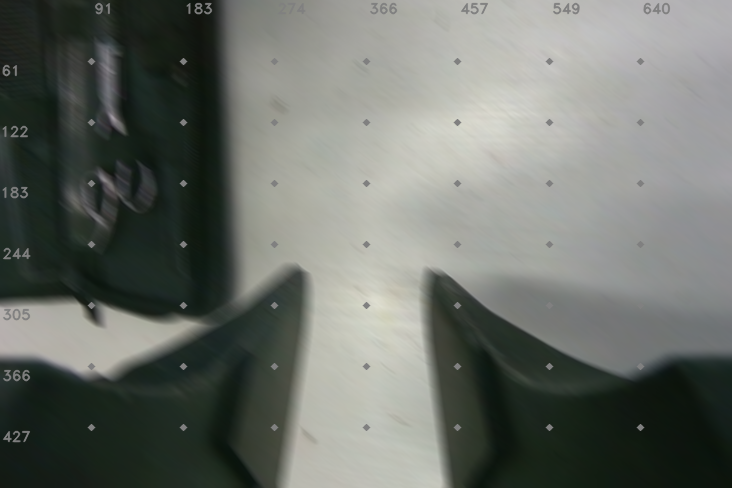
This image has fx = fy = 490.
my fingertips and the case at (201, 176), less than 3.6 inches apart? Nope
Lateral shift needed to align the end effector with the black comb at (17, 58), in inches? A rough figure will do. left: 8
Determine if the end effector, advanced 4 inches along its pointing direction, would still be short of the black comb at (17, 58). Yep
